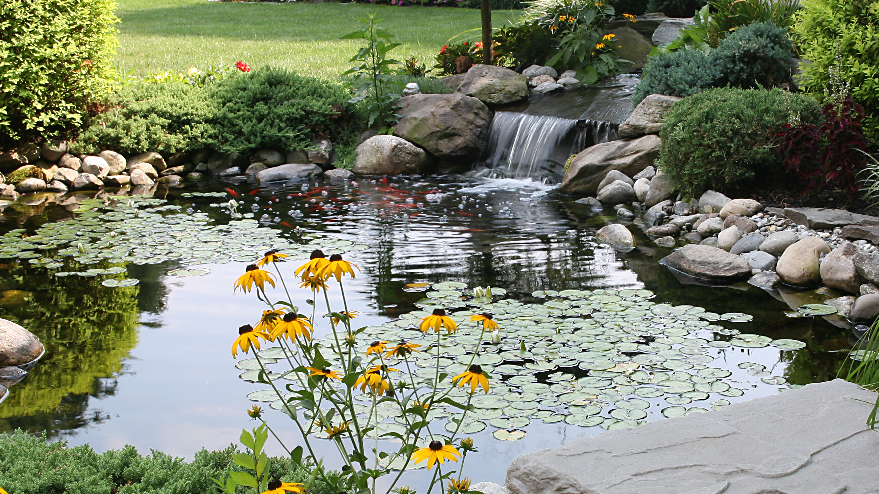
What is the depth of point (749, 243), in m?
6.172
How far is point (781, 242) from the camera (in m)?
6.004
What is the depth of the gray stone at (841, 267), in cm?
532.6
